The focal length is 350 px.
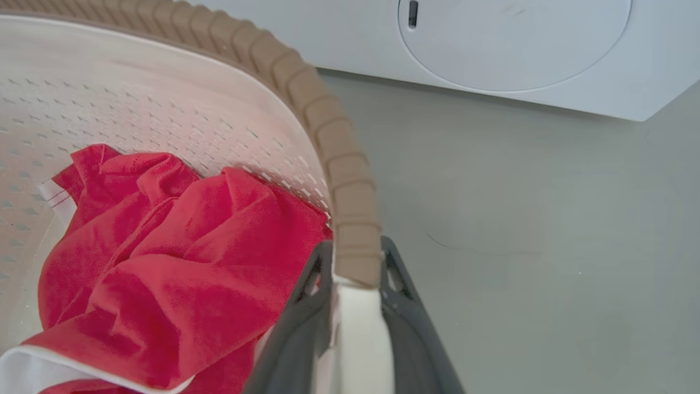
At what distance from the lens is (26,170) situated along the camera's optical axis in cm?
21.5

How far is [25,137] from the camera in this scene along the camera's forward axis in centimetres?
20.4

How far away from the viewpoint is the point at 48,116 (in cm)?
19.4

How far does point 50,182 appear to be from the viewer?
223 mm

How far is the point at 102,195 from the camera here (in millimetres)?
202

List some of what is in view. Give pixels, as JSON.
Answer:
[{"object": "white washing machine", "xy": [517, 13]}]

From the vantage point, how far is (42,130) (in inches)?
8.03

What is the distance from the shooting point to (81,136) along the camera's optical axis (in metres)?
0.21

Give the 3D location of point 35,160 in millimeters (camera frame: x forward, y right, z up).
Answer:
(215, -199, 23)

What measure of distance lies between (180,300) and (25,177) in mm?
171

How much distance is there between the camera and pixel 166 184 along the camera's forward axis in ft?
0.63

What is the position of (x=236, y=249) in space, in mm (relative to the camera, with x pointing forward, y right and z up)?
(146, -48, -22)

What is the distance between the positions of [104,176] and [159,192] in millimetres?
46
